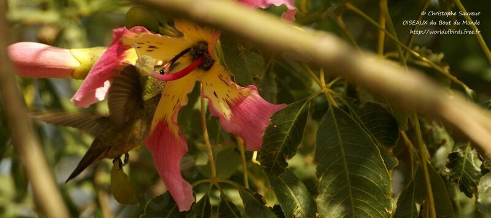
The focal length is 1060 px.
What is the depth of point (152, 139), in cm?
63.2
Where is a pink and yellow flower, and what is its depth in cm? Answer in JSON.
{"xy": [214, 88], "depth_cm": 64.5}
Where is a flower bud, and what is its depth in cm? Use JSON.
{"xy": [53, 60], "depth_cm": 63.1}
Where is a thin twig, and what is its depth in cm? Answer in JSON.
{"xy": [207, 140], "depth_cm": 62.9}
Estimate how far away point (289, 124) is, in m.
0.600
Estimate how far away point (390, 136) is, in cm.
60.0
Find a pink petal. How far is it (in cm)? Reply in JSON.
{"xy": [172, 140], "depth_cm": 62.9}
